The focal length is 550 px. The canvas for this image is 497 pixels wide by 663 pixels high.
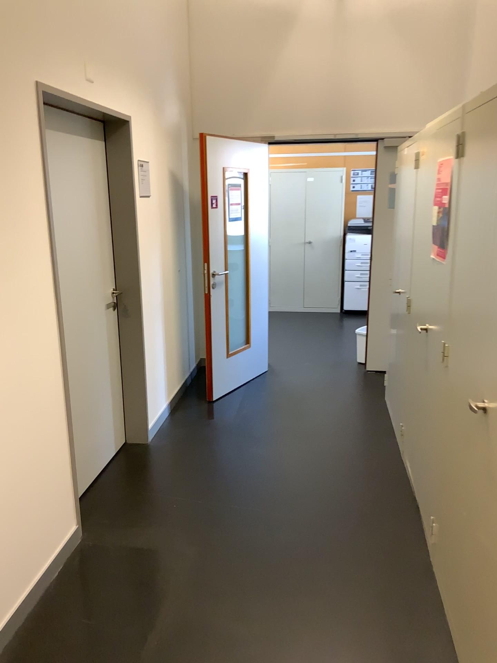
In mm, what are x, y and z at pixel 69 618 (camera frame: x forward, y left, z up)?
(2123, 685, -1137)

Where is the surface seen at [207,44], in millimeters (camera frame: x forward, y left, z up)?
(4566, 335, 2324)

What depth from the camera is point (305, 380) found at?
15.7 ft

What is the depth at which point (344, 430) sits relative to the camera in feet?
12.4

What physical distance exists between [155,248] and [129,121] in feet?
2.89

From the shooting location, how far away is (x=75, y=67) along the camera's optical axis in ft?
8.17

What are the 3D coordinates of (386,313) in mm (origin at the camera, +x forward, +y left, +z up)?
(4684, -1177, 92)

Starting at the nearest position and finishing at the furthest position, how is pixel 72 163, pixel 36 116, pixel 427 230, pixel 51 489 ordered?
1. pixel 36 116
2. pixel 51 489
3. pixel 427 230
4. pixel 72 163

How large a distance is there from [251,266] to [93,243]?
1849mm

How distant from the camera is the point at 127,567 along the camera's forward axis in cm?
241

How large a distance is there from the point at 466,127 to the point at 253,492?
2089mm

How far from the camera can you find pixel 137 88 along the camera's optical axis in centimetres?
330

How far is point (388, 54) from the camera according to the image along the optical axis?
4.42m

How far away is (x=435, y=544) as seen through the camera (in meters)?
2.24

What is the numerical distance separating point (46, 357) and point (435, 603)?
1.84 meters

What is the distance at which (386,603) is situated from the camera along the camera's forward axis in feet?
7.13

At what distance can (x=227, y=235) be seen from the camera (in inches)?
169

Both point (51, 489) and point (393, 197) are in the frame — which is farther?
point (393, 197)

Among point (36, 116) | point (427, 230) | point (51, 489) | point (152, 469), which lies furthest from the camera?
point (152, 469)

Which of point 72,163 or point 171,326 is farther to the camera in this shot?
point 171,326

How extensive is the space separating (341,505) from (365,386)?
6.27 feet

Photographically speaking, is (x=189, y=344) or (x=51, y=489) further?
(x=189, y=344)

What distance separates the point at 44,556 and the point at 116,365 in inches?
53.7
